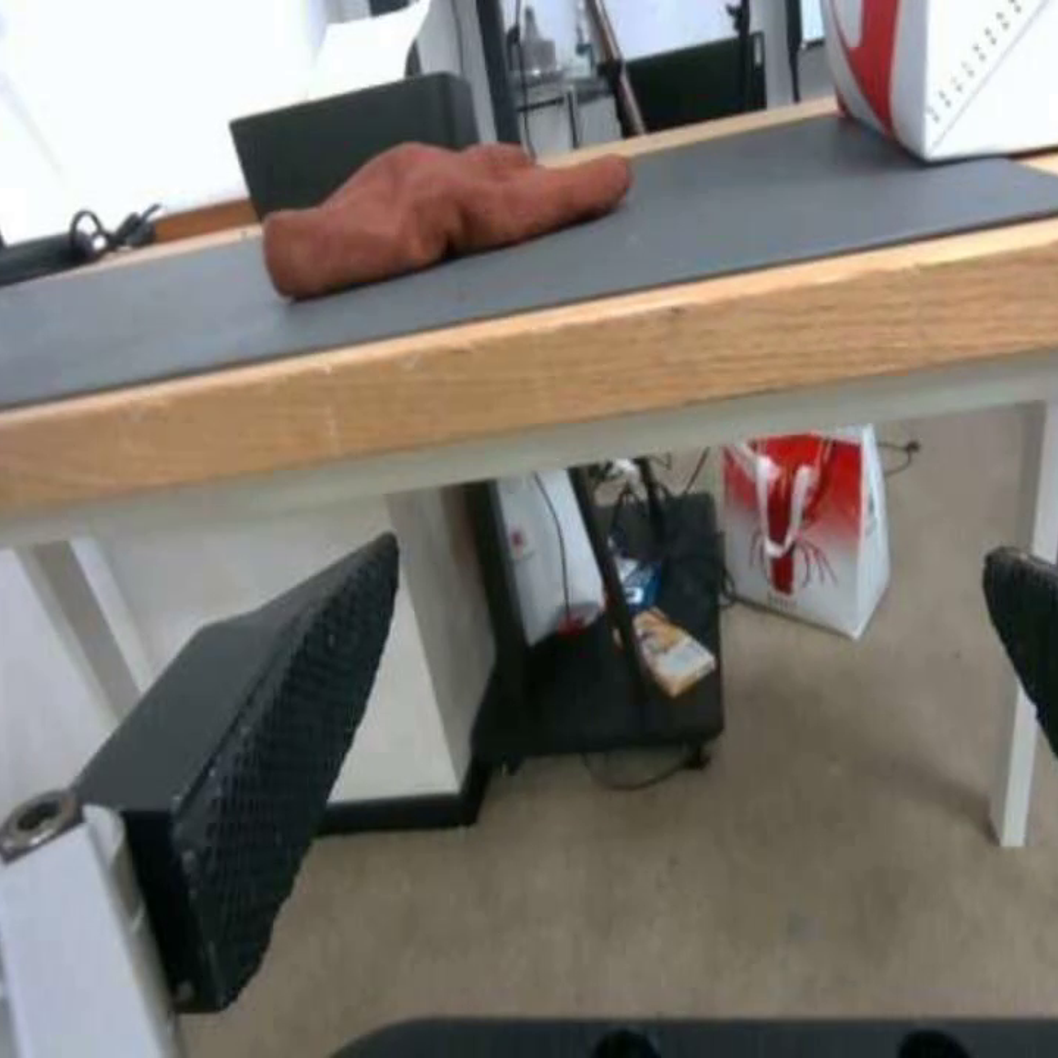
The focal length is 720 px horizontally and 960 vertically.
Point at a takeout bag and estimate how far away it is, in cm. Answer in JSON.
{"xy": [804, 494], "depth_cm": 125.9}
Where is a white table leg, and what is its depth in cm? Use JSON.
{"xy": [1045, 472], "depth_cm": 76.4}
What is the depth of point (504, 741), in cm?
115.7
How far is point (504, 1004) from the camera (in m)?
0.940
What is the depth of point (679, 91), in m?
2.665
